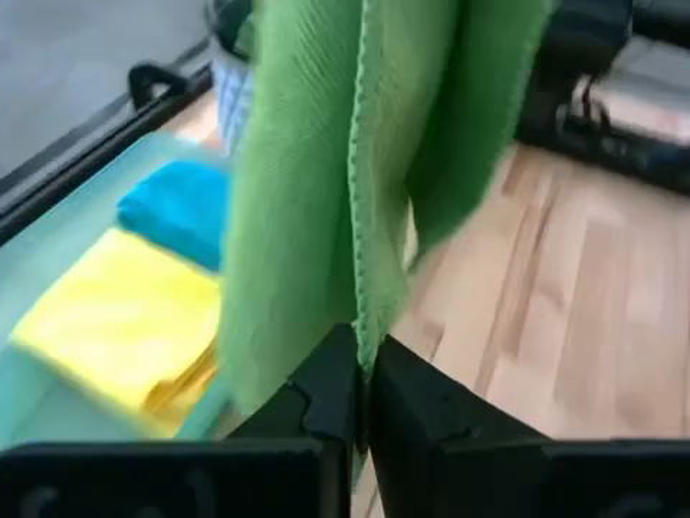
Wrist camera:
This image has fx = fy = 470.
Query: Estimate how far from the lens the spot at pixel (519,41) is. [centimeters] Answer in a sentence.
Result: The camera sees the spot at pixel (519,41) at a depth of 9.9 cm.
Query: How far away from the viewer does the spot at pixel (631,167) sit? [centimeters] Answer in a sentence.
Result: Seen from the camera, the spot at pixel (631,167) lies at a depth of 51.1 cm.
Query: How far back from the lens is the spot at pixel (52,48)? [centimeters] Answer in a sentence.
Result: The range from the camera to the spot at pixel (52,48) is 221.8 cm.
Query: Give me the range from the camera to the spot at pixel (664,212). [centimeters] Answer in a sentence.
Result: The spot at pixel (664,212) appears at a camera distance of 49.2 cm.
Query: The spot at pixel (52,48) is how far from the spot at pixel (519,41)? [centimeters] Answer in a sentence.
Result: The distance from the spot at pixel (519,41) to the spot at pixel (52,48) is 278.3 cm.
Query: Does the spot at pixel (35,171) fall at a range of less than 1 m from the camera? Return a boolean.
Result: False
